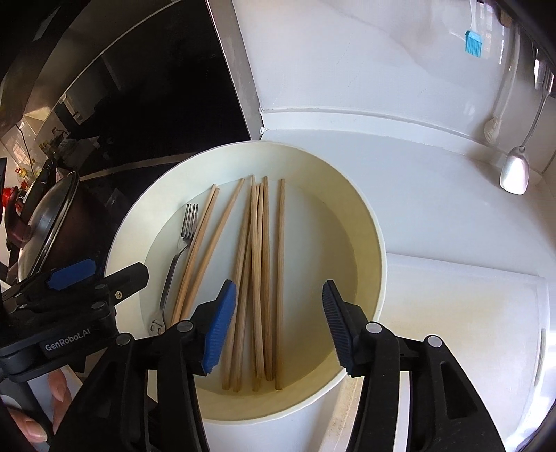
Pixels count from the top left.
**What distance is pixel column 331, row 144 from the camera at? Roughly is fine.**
13 inches

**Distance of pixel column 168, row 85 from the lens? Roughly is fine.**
9 inches

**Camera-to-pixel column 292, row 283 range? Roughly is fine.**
8 inches

